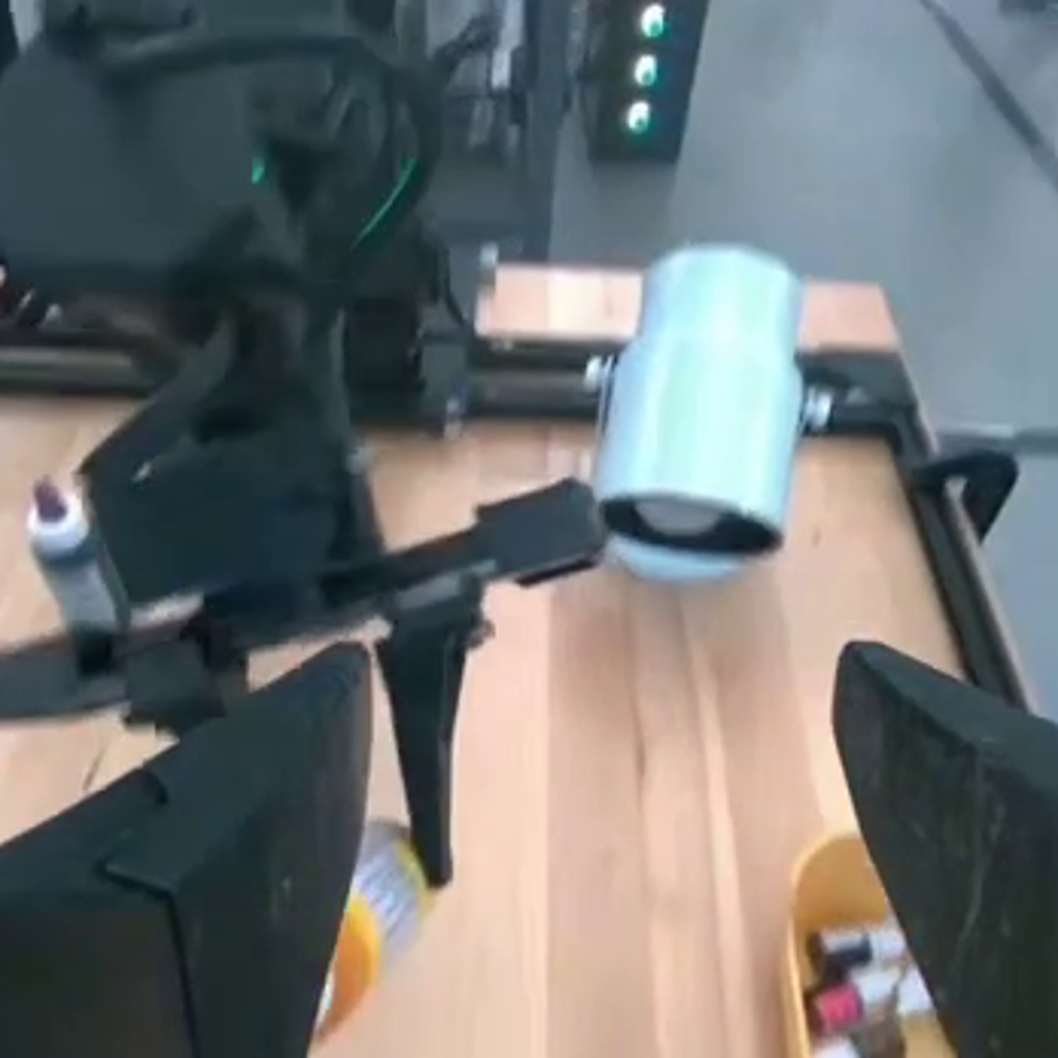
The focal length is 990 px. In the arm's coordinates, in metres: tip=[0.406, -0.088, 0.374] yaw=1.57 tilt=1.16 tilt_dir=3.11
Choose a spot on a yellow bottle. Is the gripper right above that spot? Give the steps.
Yellow bottle: at (390, 895)
Where the gripper would land: below the picture
Gap right in the picture: about -0.028 m
Gap up in the picture: about 0.051 m
Picture right, in the arm's axes = (cos(yaw), sin(yaw)) = (cos(1.57), sin(1.57)) = (0.001, 1.000)
Picture up, in the arm's axes = (-sin(yaw), cos(yaw)) = (-1.000, 0.001)
Move = gap right * picture right + gap up * picture up = -0.028 * (0.001, 1.000) + 0.051 * (-1.000, 0.001) = (-0.051, -0.028) m
New position = tip + move = (0.406, -0.088) + (-0.051, -0.028) = (0.355, -0.116) m
Distance to move = sqrt((-0.051)^2 + (-0.028)^2) = 0.058 m
Lined up (within 0.02 m)? 0.058 >= 0.02, so no
